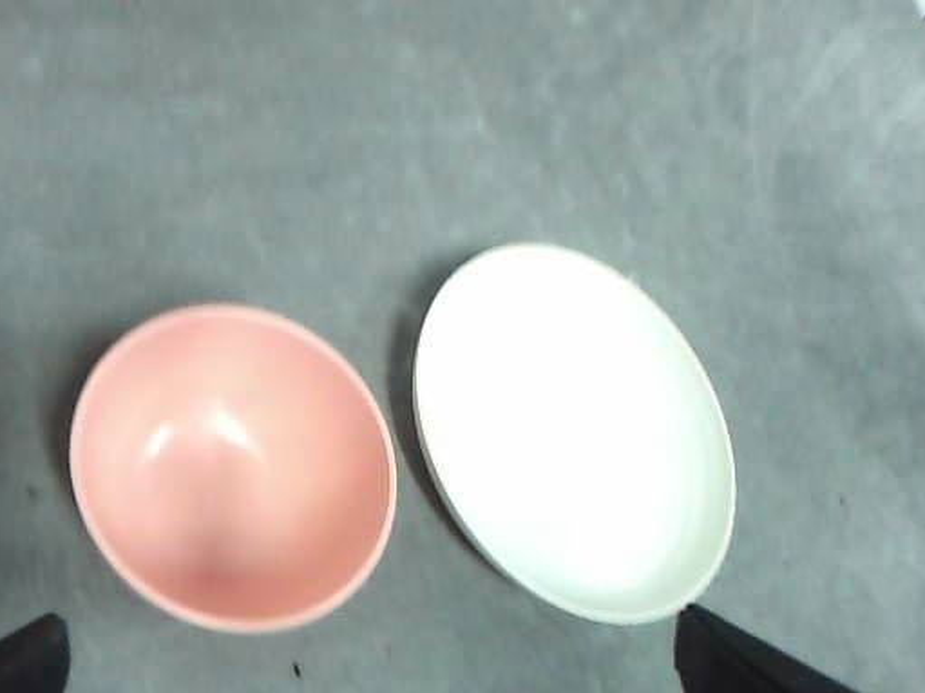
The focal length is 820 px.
<question>Is the bowl at (230, 453) located at the right of the gripper, in this picture? True or false?</question>
<answer>false</answer>
<question>Quick one: fingertip distance to the white plate at (576, 447)? Use a full sentence.</question>
<answer>The distance from the fingertips to the white plate at (576, 447) is 33.5 cm.</answer>
<question>How far to go forward till I'm level with the bowl at (230, 453)? Use a full sentence.</question>
<answer>Along the tool axis, the bowl at (230, 453) sits beyond the tool tip by 22.0 cm.</answer>
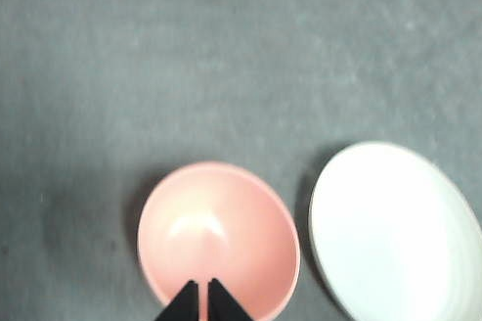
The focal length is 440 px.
<question>Is the white plate at (399, 244) located at the right of the gripper, in this picture? True or false?</question>
<answer>true</answer>
<question>Quick one: fingertip distance to the bowl at (212, 220)? Use a full sentence.</question>
<answer>The distance from the fingertips to the bowl at (212, 220) is 24.0 cm.</answer>
<question>How far to go forward till I'm level with the white plate at (399, 244)? Use a full sentence.</question>
<answer>Along the tool axis, the white plate at (399, 244) sits beyond the tool tip by 27.9 cm.</answer>
